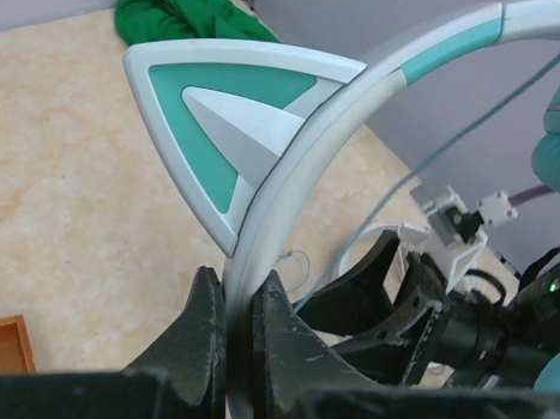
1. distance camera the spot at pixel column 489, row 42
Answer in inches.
4.5
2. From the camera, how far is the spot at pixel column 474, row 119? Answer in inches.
31.6
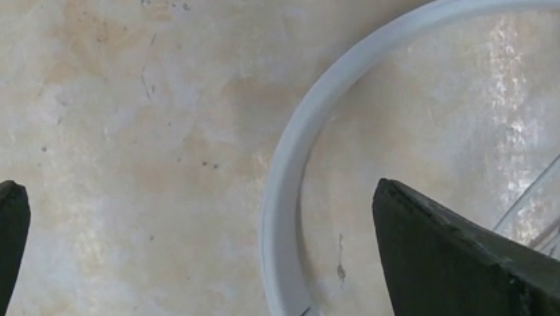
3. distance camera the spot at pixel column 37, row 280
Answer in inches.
12.0
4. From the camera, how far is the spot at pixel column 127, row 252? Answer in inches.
11.5
